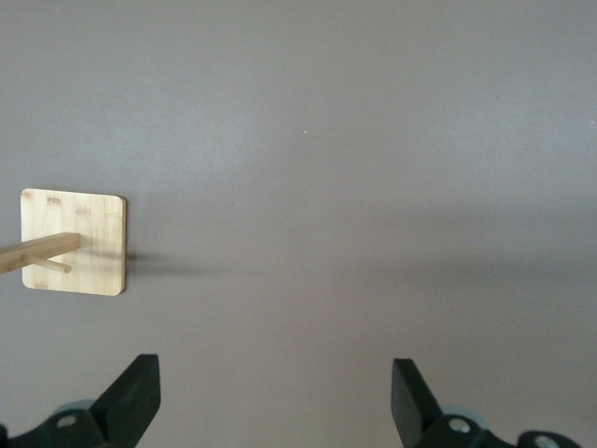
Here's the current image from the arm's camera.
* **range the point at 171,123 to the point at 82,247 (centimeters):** 24.0
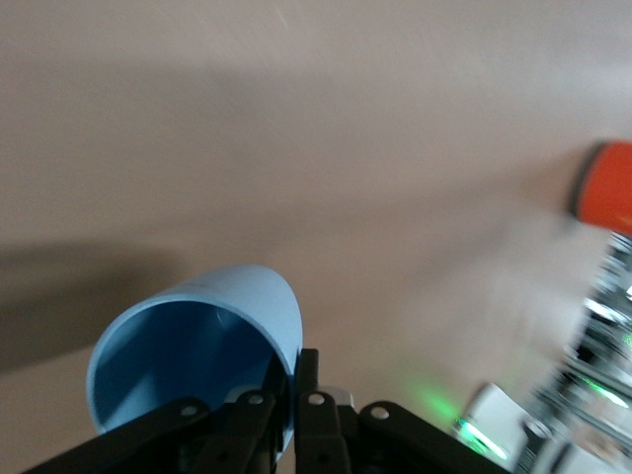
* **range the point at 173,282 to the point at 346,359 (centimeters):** 24.7
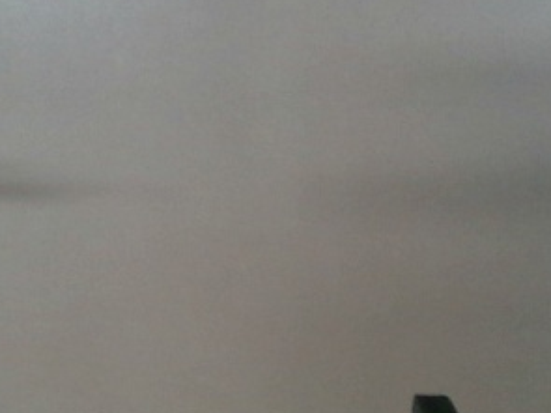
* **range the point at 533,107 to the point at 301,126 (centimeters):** 18.6
